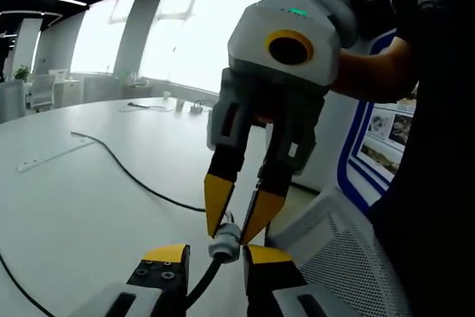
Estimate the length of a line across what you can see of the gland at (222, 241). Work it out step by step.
Actual span ≈ 2.0 cm
Endpoints: (212, 241), (239, 243)
Apparent span = sqrt((239 - 212)^2 + (243 - 241)^2) = 27 px
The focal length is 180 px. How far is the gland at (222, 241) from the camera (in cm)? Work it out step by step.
Distance from the camera = focal length * actual span / apparent span = 180 * 2.0 / 27 = 13.3 cm
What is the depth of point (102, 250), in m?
0.211
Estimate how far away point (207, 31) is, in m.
2.183
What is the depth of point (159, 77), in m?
2.664
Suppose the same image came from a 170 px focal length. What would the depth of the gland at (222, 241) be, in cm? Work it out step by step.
Distance from the camera = focal length * actual span / apparent span = 170 * 2.0 / 27 = 12.6 cm
